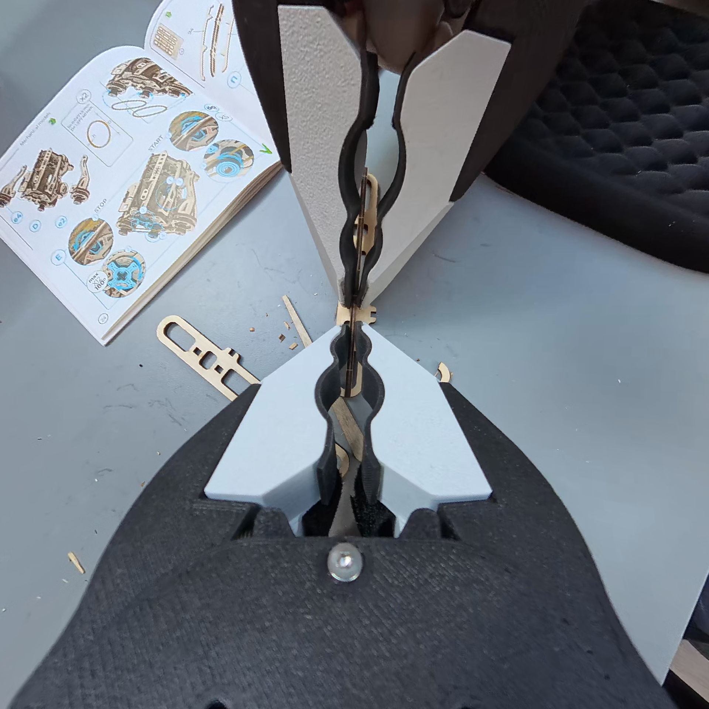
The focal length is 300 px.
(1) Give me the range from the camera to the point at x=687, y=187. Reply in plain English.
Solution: Estimated at 0.142 metres.
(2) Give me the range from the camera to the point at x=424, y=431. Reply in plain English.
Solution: Estimated at 0.079 metres.
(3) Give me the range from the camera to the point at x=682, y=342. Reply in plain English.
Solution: Estimated at 0.148 metres.
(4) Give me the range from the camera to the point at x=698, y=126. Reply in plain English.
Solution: Estimated at 0.149 metres.
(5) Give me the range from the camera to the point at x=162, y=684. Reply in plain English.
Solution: Estimated at 0.039 metres.
